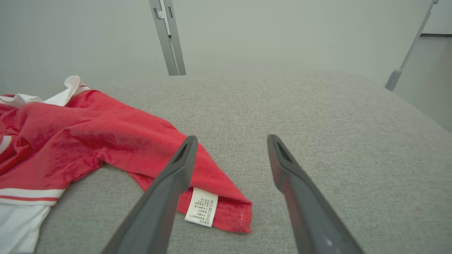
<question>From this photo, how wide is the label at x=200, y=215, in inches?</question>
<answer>about 1.0 in</answer>
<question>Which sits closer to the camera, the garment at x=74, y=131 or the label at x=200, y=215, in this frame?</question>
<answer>the label</answer>
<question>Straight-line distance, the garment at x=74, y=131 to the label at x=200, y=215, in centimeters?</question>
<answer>about 16.6 cm</answer>
